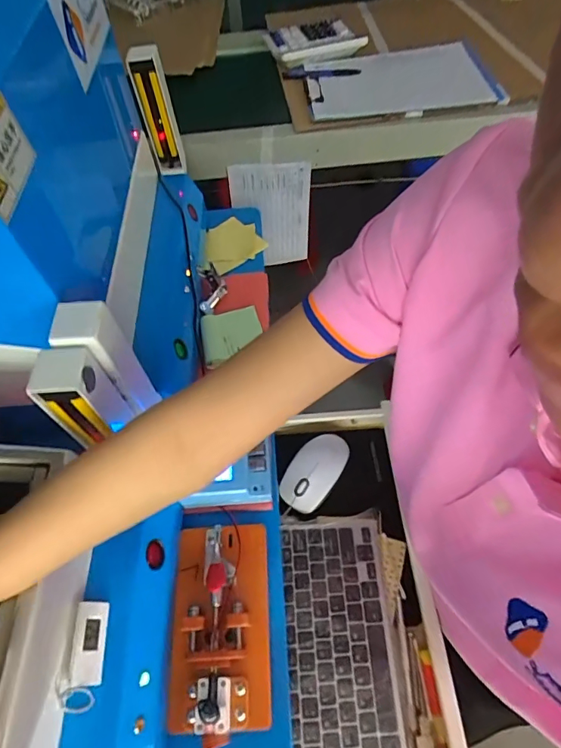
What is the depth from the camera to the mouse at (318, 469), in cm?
56.2
